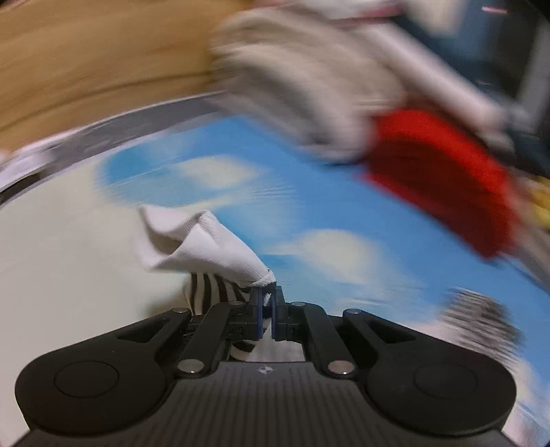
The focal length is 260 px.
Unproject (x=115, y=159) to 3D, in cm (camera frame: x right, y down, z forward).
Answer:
(-34.7, -16.0, 48.1)

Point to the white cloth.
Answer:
[203, 244]

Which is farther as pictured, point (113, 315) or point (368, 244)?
point (368, 244)

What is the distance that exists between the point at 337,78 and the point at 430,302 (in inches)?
24.64

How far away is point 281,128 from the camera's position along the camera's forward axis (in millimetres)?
733

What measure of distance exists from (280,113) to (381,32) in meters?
0.432

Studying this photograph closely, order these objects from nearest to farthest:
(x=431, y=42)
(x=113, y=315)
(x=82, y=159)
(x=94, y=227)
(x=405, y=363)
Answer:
(x=405, y=363) < (x=113, y=315) < (x=94, y=227) < (x=82, y=159) < (x=431, y=42)

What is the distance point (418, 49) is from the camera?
0.534 metres

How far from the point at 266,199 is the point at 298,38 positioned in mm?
538

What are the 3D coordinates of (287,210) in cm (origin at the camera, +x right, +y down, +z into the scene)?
(3.4, -4.0, 50.2)

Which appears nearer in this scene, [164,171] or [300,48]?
[164,171]

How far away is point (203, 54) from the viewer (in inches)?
28.78

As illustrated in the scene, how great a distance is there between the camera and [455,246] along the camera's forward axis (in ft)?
1.939

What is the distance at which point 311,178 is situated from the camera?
61.5 centimetres

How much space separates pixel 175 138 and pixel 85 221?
1.093 feet

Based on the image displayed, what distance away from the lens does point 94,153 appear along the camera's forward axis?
477mm

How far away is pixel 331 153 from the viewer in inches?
26.33

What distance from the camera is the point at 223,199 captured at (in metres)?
0.479
